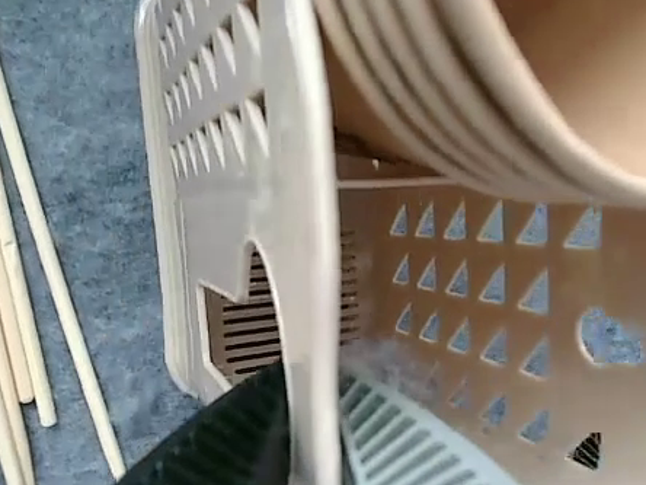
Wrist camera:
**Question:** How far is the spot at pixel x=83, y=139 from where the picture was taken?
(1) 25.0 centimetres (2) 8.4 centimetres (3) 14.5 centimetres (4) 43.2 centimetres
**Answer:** (1)

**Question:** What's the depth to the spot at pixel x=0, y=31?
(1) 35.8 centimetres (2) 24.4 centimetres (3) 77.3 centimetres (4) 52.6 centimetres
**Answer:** (2)

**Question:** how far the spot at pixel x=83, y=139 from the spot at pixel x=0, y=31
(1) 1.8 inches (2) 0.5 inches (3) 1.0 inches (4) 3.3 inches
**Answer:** (1)

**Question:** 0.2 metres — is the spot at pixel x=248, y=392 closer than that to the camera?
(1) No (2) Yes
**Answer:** (2)

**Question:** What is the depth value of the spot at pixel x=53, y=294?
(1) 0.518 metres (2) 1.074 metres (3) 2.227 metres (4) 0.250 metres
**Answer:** (4)

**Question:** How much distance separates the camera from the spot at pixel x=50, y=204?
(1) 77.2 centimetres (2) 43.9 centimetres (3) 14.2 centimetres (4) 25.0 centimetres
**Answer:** (4)

